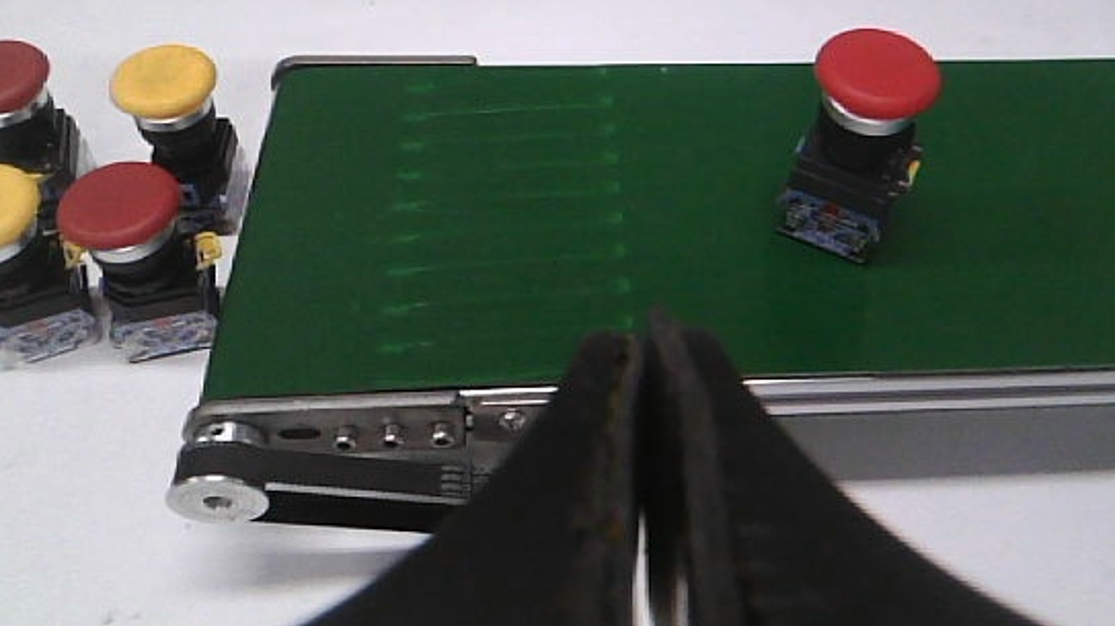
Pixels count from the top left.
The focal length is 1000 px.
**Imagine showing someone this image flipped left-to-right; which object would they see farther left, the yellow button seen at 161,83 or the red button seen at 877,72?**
the red button

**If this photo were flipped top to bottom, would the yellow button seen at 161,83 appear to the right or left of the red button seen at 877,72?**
left

